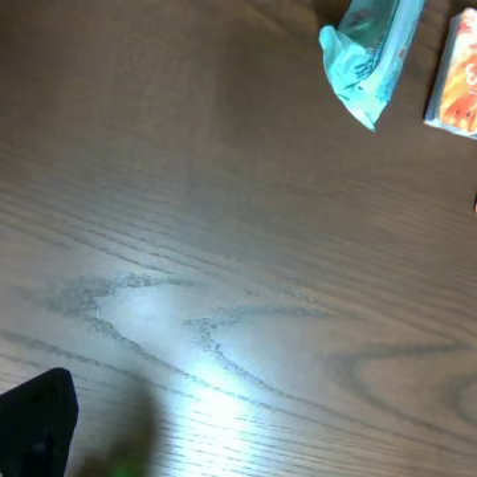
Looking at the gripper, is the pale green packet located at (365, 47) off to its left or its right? Right, that's it.
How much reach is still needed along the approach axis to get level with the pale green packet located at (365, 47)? 8.3 in ahead.
